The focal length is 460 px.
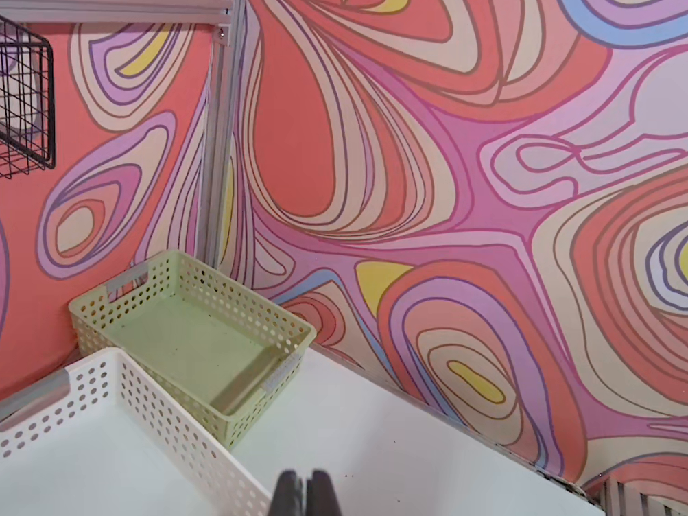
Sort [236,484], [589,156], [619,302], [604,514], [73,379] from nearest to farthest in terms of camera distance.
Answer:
[236,484] < [73,379] < [589,156] < [619,302] < [604,514]

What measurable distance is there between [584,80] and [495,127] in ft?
0.337

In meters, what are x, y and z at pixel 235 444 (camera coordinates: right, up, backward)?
(-0.142, -0.223, -0.588)

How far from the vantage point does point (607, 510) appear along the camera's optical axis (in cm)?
67.8

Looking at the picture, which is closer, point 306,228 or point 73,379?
point 73,379

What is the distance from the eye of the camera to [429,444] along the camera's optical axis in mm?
683

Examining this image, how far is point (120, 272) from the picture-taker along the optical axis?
694mm

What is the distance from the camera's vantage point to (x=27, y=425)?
49.2cm

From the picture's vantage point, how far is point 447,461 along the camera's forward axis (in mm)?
667

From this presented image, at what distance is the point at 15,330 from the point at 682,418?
2.839ft

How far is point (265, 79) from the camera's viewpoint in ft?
2.315

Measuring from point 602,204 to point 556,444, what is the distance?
1.163 feet

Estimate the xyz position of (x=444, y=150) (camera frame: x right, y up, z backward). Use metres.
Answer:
(0.131, 0.137, -0.634)

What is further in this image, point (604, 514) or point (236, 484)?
point (604, 514)

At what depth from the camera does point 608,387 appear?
669 millimetres

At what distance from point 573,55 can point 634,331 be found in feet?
1.083

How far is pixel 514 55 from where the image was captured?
561 millimetres

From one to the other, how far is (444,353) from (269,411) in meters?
0.289

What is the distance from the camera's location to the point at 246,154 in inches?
30.43

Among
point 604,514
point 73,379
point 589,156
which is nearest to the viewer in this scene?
point 73,379

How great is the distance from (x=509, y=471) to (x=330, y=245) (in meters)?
0.400

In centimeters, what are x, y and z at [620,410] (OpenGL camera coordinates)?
(37.0, -19.2, -67.6)

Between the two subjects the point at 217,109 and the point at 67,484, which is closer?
the point at 67,484
